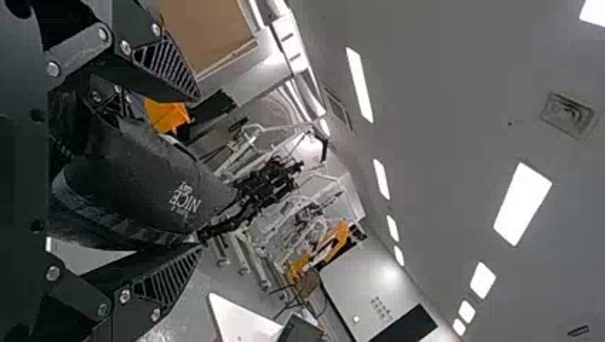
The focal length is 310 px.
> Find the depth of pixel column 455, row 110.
2.87 metres
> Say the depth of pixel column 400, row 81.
3.47 metres
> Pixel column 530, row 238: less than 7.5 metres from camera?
yep
